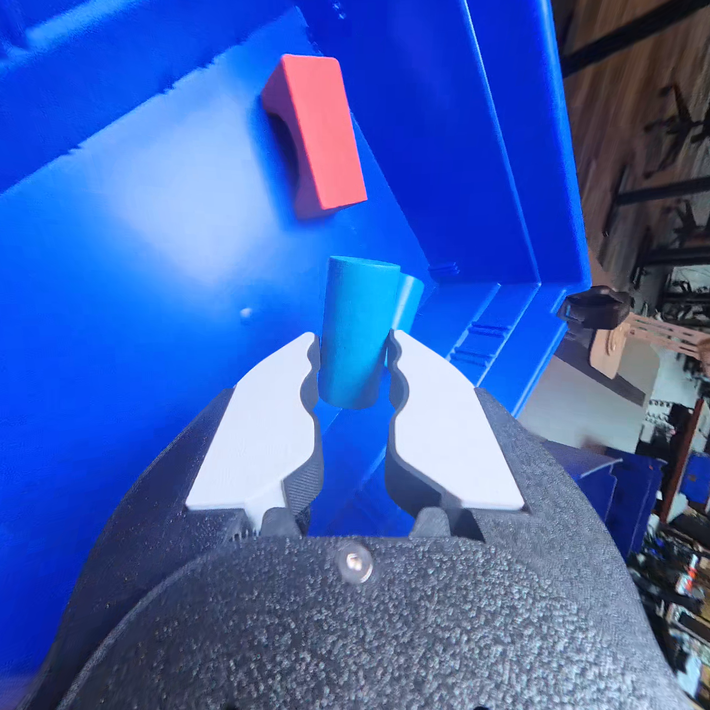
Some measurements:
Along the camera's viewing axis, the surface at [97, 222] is 0.12 m out.
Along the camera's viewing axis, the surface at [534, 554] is 0.05 m out.
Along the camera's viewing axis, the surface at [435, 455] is 0.07 m out.
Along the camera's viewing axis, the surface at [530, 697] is 0.04 m out.
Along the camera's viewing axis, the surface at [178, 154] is 0.14 m out.
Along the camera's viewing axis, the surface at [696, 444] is 1.88 m out.
